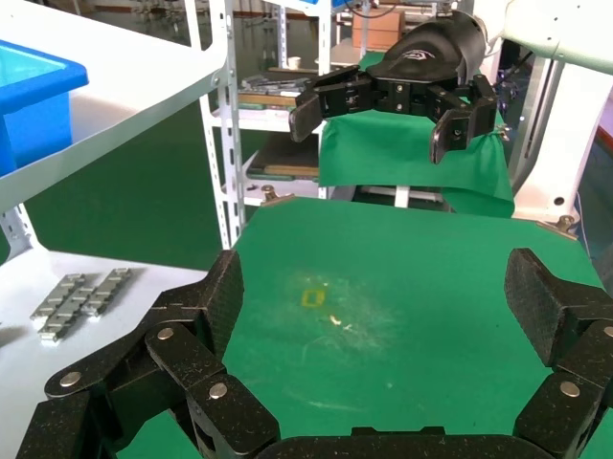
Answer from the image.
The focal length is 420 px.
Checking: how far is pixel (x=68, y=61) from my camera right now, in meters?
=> I'd estimate 0.342 meters.
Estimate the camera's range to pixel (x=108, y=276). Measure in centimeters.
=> Approximately 71.2 centimeters.
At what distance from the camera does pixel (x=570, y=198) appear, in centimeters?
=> Its depth is about 149.4 centimeters.
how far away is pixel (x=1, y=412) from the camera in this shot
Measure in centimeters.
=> 51.5 centimeters or so.
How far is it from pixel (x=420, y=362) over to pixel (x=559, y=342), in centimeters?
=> Around 38.5 centimeters.
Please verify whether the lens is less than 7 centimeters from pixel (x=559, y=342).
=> no
